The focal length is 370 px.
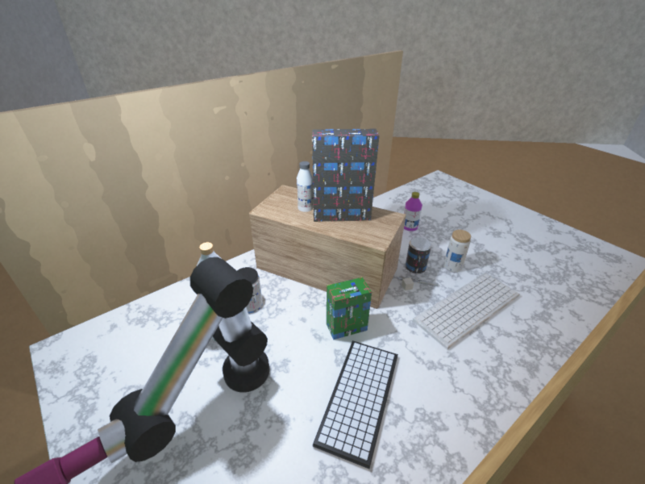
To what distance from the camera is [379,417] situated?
85.1cm

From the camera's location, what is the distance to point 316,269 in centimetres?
116.4

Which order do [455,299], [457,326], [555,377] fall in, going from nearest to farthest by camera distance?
[555,377] < [457,326] < [455,299]

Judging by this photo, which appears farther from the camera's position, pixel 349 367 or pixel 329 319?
pixel 329 319

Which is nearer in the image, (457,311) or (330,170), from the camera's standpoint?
(330,170)

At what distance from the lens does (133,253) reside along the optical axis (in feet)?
4.788

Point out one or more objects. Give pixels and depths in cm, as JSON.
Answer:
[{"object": "bottle", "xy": [305, 187], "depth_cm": 111.6}, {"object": "jar", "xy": [457, 250], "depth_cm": 122.3}, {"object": "can", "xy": [418, 255], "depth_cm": 122.3}]

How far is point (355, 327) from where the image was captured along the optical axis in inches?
41.15

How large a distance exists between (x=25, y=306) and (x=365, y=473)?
98.01 inches

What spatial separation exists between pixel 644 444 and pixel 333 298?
5.763 feet

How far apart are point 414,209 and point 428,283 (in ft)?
1.091

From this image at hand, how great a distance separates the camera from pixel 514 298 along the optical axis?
3.831 ft

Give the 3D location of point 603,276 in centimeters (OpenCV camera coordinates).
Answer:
(97.6, 11.9, 127.0)

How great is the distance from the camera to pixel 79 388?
92.1cm

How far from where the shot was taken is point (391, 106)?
6.530 feet

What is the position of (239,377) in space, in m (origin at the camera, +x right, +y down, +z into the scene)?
(-0.208, 0.336, 0.910)

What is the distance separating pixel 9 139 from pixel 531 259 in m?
1.734

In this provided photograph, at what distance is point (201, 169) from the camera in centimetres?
147.2
